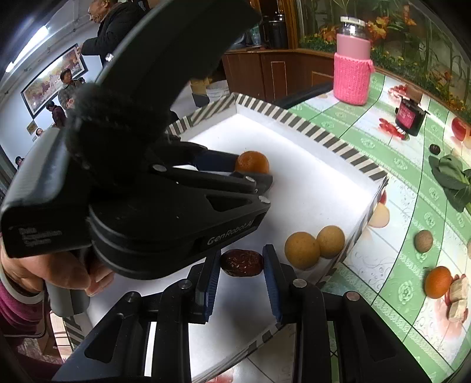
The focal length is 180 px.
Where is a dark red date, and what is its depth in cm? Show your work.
Pixel: (242, 263)
Edge pixels: (241, 249), (241, 277)
Apparent size = 277 - 249 = 28 px
Real size: about 1.8 cm
Distance from the camera = focal length * real size / apparent size = 180 * 1.8 / 28 = 11.6 cm
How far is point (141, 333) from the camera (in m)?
0.050
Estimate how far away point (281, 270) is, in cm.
9.1
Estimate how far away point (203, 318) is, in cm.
6.5
